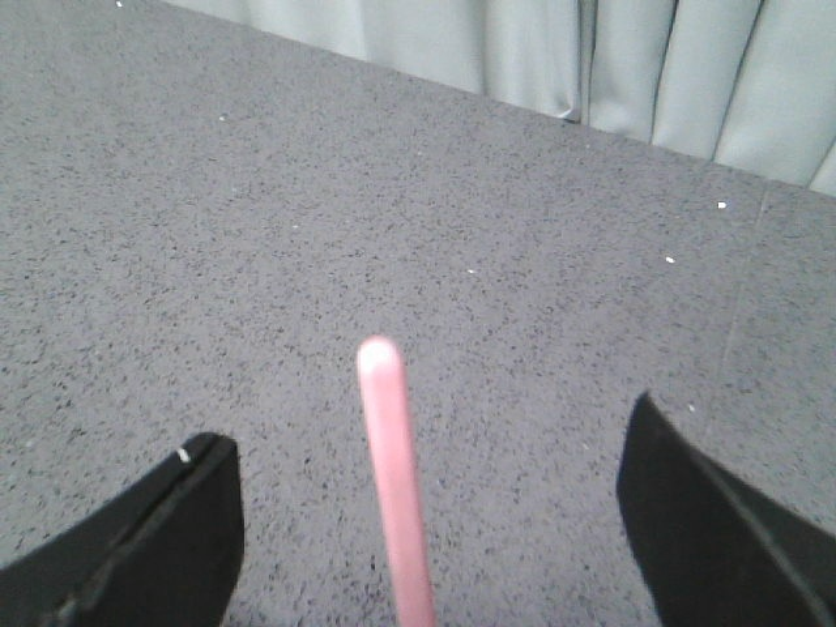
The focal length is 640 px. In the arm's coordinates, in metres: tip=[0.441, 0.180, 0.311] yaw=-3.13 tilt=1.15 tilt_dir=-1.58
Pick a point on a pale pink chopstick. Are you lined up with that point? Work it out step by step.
Pale pink chopstick: pixel (392, 456)
Going straight down, the gripper lands at: (430, 475)
Offset right in the image ≈ -0.006 m
Offset up in the image ≈ -0.001 m
Image right, in the arm's axes = (cos(yaw), sin(yaw)) = (cos(-3.13), sin(-3.13)) = (-1.000, -0.012)
Image up, in the arm's axes = (-sin(yaw), cos(yaw)) = (0.012, -1.000)
Move = offset right × image right + offset up × image up = -0.006 × (-1.000, -0.012) + (-0.001) × (0.012, -1.000) = (0.006, 0.001) m
Goal = tip + move = (0.441, 0.180) + (0.006, 0.001) = (0.447, 0.181) m
Distance to move = √(0.006² + 0.001²) = 0.006 m
Lined up (within 0.02 m)? 0.006 < 0.02, so yes
